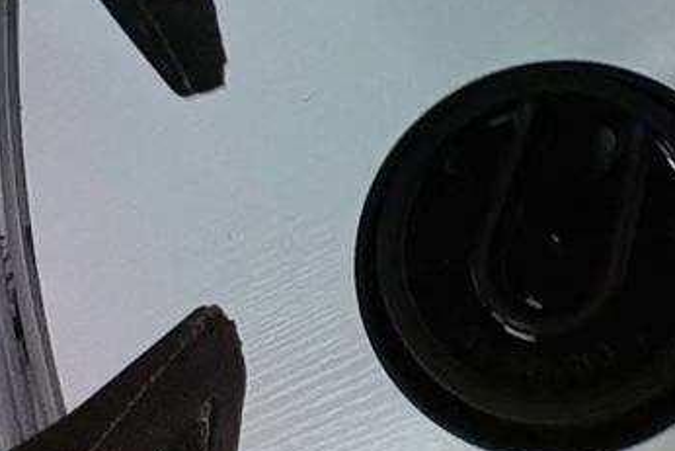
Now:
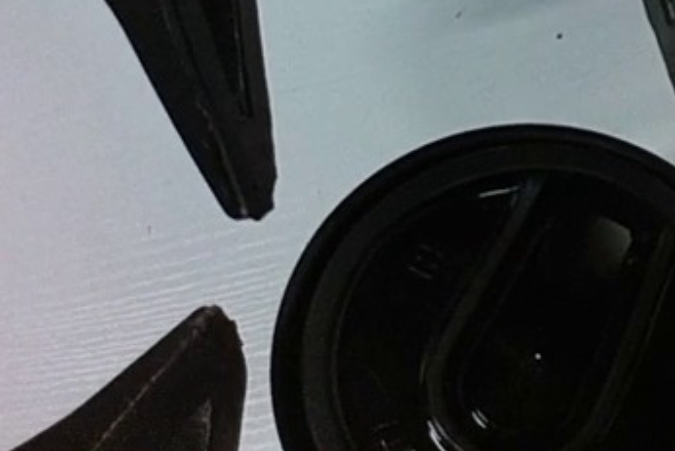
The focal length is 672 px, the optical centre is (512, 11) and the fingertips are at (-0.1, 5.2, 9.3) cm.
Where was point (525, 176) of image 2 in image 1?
[521, 101]
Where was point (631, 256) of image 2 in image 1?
[618, 149]
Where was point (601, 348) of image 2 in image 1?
[607, 220]
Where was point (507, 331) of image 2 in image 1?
[530, 223]
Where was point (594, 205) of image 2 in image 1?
[583, 115]
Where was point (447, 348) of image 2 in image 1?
[487, 249]
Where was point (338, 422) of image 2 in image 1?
[417, 320]
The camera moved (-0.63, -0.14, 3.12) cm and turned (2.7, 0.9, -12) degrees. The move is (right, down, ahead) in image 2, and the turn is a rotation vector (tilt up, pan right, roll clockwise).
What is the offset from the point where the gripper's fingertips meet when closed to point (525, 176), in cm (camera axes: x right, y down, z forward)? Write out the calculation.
Same point in image 1: (521, 101)
Lens distortion: small
Corrected for the turn = (521, 101) rotated by (-2.7, -0.9, 12) degrees = (488, 132)
Shift in y = 132 - 176 = -44 px
Pixels from centre = 132 - 11 = 121 px
Depth = (focal length * move down - pixels from centre * move ahead) / shift = (672 * (-0.14) - 121 * 3.12) / (-44) = (-94.08 - 377.52) / (-44) = -471.6 / (-44) = 10.7 cm
Right of the camera = (x - centre x) * depth / focal length = (525 - 512) * 10.7 / 672 = 0.2 cm
Down from the camera = (y - centre y) * depth / focal length = (176 - 11) * 10.7 / 672 = 2.6 cm
Offset = (right, down, depth) - fingertips = (0.2, 2.6, 10.7) - (-0.1, 5.2, 9.3) = (0.3, -2.6, 1.4) cm
Between the fingers? no
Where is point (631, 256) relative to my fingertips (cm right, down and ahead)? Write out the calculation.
Same point in image 1: (618, 149)
Lens distortion: large, but it has little effect on this depth
Corrected for the turn = (618, 149) rotated by (-2.7, -0.9, 12) degrees = (574, 200)
Shift in x = 574 - 631 = -57 px
Pixels from centre = 574 - 512 = 62 px
Depth = (focal length * move right - pixels from centre * move ahead) / shift = (672 * (-0.63) - 62 * 3.12) / (-57) = (-423.36 - 193.44) / (-57) = -616.8 / (-57) = 10.8 cm
Right of the camera ≈ 2.0 cm
Down from the camera ≈ 4.2 cm
Offset = (right, down, depth) - fingertips = (2.0, 4.2, 10.8) - (-0.1, 5.2, 9.3) = (2.1, -1.0, 1.5) cm
Between the fingers? no
